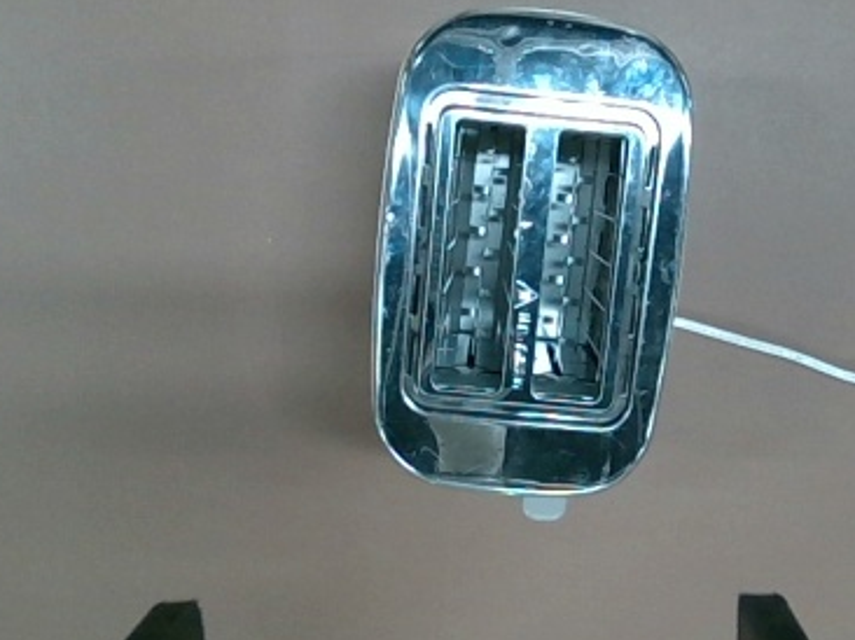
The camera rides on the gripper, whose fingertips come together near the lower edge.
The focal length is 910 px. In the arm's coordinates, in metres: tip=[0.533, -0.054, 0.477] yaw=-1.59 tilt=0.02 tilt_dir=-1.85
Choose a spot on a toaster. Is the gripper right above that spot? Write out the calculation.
Toaster: at (531, 281)
Spot straight below the gripper: (493, 318)
Gap right in the picture ≈ 0.021 m
Gap up in the picture ≈ 0.024 m
Picture right, in the arm's axes = (cos(yaw), sin(yaw)) = (cos(-1.59), sin(-1.59)) = (-0.019, -1.000)
Picture up, in the arm's axes = (-sin(yaw), cos(yaw)) = (1.000, -0.019)
Move = gap right * picture right + gap up * picture up = 0.021 * (-0.019, -1.000) + 0.024 * (1.000, -0.019) = (0.024, -0.021) m
New position = tip + move = (0.533, -0.054) + (0.024, -0.021) = (0.557, -0.075) m
Length of the move = sqrt(0.024^2 + (-0.021)^2) = 0.032 m
Lined up (within 0.02 m)? 0.032 >= 0.02, so no
